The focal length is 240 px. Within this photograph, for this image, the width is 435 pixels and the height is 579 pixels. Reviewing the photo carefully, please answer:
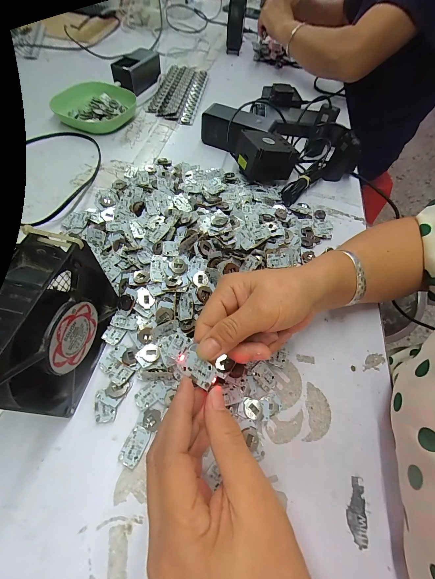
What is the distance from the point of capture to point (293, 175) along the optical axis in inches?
17.12

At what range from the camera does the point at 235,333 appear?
0.182 meters

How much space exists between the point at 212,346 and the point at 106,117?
0.538 metres

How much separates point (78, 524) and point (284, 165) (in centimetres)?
47.1

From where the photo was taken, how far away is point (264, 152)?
352 mm

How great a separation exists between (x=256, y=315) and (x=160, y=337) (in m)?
0.114

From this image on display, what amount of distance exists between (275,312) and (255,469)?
0.331ft

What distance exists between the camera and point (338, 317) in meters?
0.293

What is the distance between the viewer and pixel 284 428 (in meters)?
0.231

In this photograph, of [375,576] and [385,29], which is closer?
[375,576]

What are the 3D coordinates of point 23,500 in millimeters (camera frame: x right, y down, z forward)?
(-154, 168, 192)

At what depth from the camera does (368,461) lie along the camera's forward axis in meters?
0.221

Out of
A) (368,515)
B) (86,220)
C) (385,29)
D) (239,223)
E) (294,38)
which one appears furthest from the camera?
(294,38)

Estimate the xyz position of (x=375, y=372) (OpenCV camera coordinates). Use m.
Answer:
(0.173, 0.091, 0.264)

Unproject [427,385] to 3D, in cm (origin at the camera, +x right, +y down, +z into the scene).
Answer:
(16.0, 7.3, 18.4)

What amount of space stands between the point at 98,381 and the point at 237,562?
7.13 inches

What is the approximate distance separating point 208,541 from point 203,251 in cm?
23.5

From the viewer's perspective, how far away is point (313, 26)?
560mm

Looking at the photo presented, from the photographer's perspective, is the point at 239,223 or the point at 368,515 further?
the point at 239,223

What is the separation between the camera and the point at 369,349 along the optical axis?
0.278 metres

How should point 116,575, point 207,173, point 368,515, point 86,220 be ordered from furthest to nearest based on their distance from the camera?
point 207,173, point 86,220, point 368,515, point 116,575

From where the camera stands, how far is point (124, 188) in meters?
0.376

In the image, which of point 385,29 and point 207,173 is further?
point 385,29
